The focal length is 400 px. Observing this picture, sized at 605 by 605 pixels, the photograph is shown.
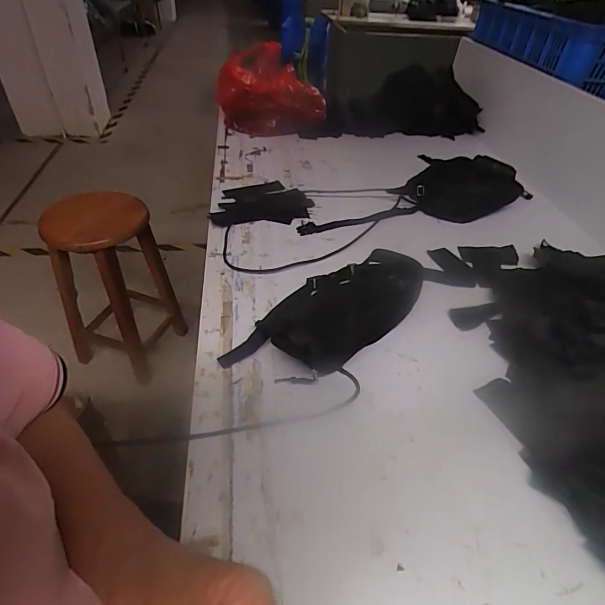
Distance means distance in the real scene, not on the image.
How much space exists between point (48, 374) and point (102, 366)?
4.596 feet

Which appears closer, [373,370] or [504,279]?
[373,370]

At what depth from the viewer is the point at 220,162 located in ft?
3.604

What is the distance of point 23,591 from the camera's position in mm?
219

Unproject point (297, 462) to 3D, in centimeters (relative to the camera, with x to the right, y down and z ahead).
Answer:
(-0.7, 18.9, 48.3)

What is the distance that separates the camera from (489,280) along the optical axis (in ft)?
2.478

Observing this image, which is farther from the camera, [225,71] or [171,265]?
[171,265]

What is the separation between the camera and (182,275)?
6.900 ft

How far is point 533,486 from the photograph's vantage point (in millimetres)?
481

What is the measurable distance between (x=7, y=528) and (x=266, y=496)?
0.943 ft

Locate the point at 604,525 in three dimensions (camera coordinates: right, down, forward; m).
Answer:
(0.324, 0.239, 0.438)

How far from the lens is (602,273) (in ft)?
2.367

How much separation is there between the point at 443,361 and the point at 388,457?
0.607ft

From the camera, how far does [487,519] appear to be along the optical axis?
17.90 inches

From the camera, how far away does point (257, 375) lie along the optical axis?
583 millimetres

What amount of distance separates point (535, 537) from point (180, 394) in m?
1.338

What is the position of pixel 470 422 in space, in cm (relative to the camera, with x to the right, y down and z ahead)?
(22.7, 16.2, 54.6)

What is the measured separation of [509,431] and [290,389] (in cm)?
29.6

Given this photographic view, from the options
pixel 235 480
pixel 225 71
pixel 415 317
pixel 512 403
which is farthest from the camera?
pixel 225 71

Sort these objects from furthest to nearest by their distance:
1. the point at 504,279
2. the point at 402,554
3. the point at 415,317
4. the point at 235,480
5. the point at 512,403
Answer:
the point at 504,279, the point at 415,317, the point at 512,403, the point at 235,480, the point at 402,554

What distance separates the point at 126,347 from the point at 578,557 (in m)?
1.306

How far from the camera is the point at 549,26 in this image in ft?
3.298

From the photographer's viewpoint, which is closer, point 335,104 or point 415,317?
point 415,317
